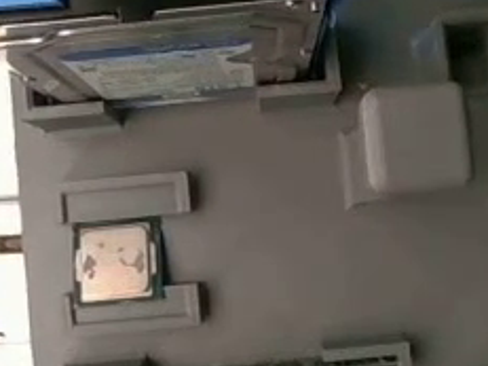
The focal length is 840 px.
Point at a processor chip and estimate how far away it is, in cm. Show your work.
Pixel: (115, 257)
Edge pixels: (74, 265), (156, 260)
Apparent span = √((156 - 74)² + (265 - 260)²) = 82 px
Actual span ≈ 3.5 cm
Depth = focal length · actual span / apparent span = 840 · 3.5 / 82 = 35.9 cm
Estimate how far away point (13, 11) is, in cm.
21.6
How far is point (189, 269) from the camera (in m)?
0.361
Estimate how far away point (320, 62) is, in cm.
33.2
